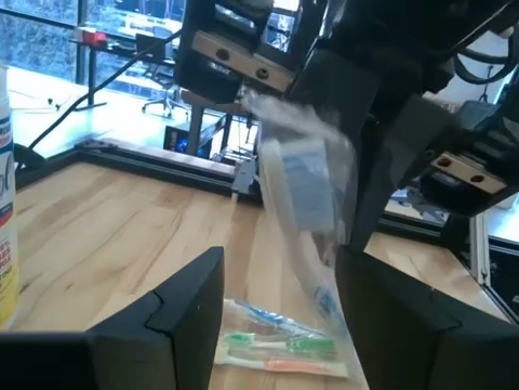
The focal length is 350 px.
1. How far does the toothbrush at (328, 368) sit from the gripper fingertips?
It measures 0.267 metres.
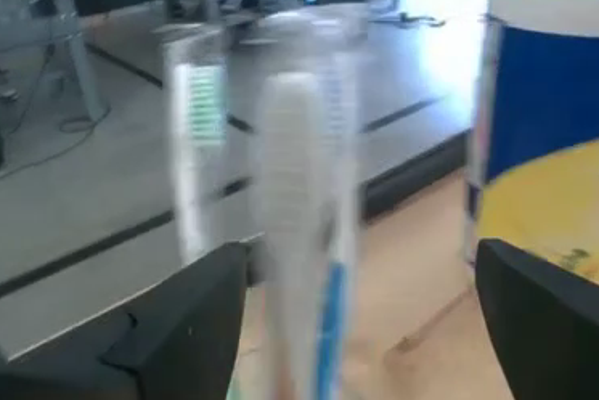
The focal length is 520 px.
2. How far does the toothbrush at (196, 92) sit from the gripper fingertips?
It measures 0.101 metres.
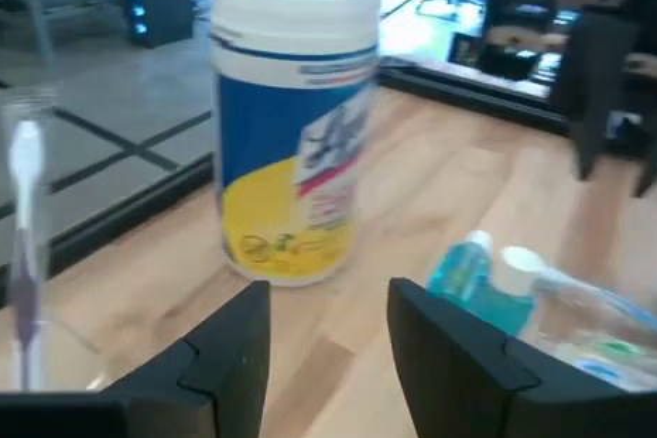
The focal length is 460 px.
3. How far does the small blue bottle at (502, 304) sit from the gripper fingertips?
It measures 0.199 metres.
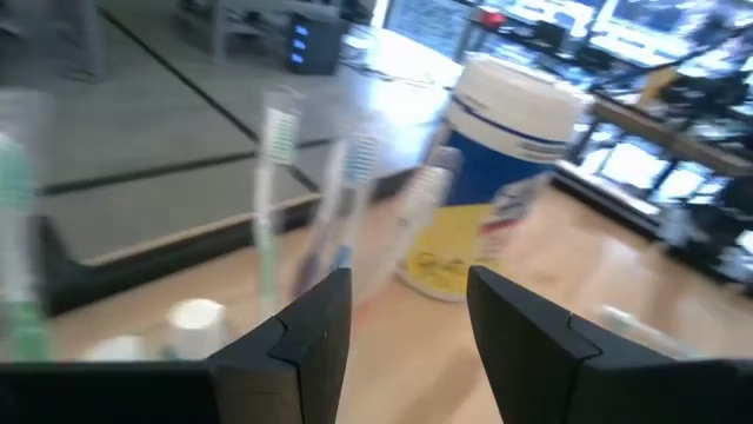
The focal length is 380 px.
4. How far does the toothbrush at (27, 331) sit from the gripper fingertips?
It measures 0.157 metres.
